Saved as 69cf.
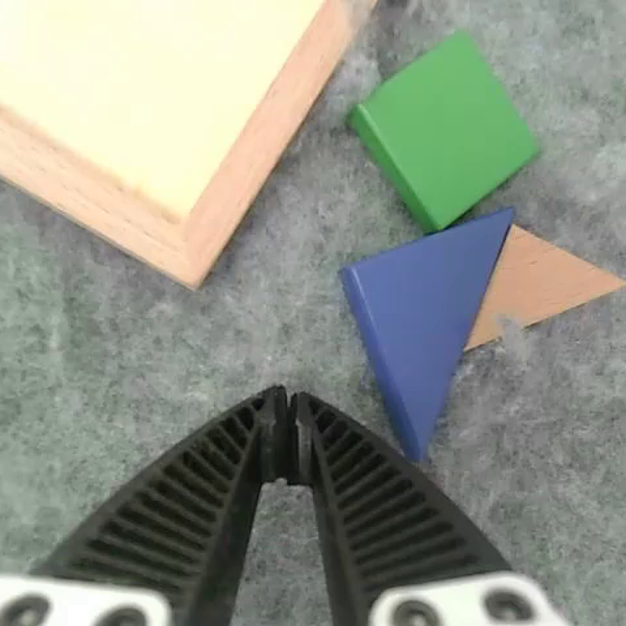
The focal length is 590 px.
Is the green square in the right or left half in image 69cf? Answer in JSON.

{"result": "right"}

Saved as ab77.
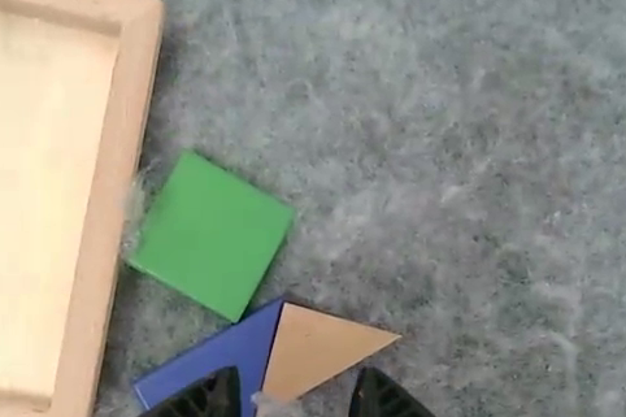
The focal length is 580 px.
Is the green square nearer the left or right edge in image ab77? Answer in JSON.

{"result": "left"}

